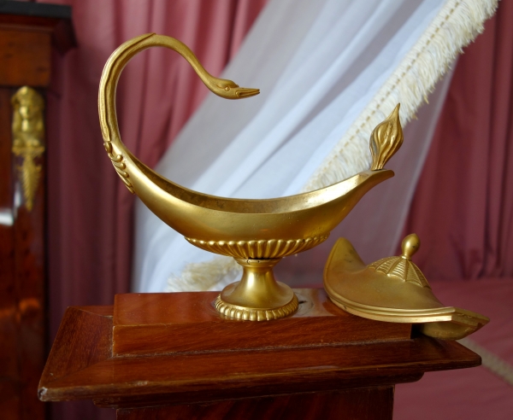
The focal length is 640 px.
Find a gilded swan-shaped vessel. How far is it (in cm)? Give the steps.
Location: (229, 215)
Edges: (98, 100), (309, 248)
Size in the image = √((309 - 98)² + (248 - 100)²) = 258 px
Actual size ≈ 21.0 cm
Distance = focal length · actual size / size in the image = 640 · 21.0 / 258 = 52.1 cm
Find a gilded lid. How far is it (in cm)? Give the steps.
Location: (403, 263)
Edges: (367, 265), (414, 263)
Size in the image = √((414 - 367)² + (265 - 263)²) = 47 px
Actual size ≈ 4.1 cm
Distance = focal length · actual size / size in the image = 640 · 4.1 / 47 = 55.8 cm
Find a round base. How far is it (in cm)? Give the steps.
Location: (256, 294)
Edges: (217, 297), (292, 291)
Size in the image = √((292 - 217)² + (297 - 291)²) = 75 px
Actual size ≈ 6.3 cm
Distance = focal length · actual size / size in the image = 640 · 6.3 / 75 = 53.8 cm
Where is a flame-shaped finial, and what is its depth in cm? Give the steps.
Location: (386, 139)
Edges: (374, 170), (399, 103)
Size in the image = √((399 - 374)² + (170 - 103)²) = 72 px
Actual size ≈ 6.0 cm
Distance = focal length · actual size / size in the image = 640 · 6.0 / 72 = 53.3 cm
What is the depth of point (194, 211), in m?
0.500
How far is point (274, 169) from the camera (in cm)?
73.6
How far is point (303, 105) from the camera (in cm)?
71.9
